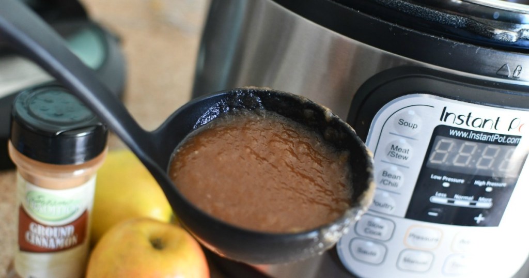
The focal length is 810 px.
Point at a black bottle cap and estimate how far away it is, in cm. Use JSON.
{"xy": [55, 127], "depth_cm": 41.8}
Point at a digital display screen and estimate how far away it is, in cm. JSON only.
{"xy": [475, 156], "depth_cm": 39.9}
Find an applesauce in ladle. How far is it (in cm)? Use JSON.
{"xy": [263, 173], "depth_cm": 37.1}
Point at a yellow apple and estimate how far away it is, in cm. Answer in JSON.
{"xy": [147, 252], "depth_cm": 44.7}
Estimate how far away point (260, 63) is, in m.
0.426
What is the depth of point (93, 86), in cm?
35.2
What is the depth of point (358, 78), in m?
0.399
